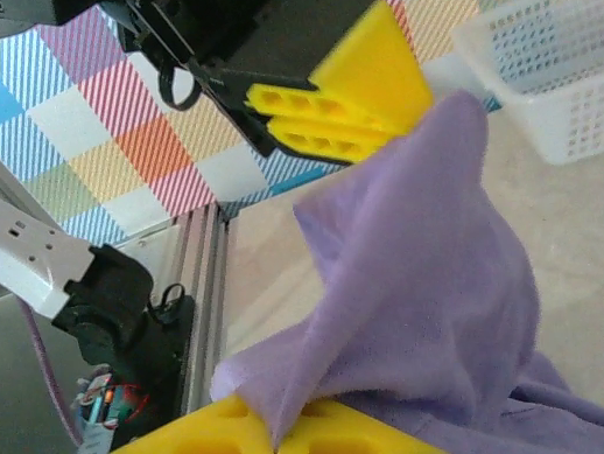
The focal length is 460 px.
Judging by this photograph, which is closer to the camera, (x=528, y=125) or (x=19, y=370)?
(x=528, y=125)

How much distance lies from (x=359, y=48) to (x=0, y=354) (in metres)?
0.72

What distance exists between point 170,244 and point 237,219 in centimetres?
10.8

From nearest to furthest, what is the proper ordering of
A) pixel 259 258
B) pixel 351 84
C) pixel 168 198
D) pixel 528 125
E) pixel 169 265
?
pixel 351 84 → pixel 528 125 → pixel 259 258 → pixel 169 265 → pixel 168 198

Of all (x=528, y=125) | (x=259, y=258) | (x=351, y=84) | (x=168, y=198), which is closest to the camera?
(x=351, y=84)

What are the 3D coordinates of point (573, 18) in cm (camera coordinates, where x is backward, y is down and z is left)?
(-59.5, -25.7, -33.4)

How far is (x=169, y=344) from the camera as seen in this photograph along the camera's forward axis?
0.47m

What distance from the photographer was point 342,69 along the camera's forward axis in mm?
144

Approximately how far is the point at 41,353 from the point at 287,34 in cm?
40.5

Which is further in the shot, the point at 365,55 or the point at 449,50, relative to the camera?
the point at 449,50

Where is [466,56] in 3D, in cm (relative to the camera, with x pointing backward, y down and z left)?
(-52.7, -18.9, -18.2)

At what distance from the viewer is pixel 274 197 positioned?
2.191ft

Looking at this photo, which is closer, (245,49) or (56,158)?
(245,49)

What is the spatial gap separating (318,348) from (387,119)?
92mm

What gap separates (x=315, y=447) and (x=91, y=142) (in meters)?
0.68

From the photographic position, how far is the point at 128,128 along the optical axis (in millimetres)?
649

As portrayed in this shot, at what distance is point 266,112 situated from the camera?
0.548 ft

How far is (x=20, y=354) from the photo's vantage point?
619 millimetres

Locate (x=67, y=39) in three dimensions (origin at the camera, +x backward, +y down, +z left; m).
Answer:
(-0.574, -0.242, 0.303)

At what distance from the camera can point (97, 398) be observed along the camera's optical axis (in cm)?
47.1

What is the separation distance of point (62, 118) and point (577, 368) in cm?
66.3

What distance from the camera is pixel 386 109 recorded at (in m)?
0.15

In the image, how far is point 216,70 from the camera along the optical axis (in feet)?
0.54
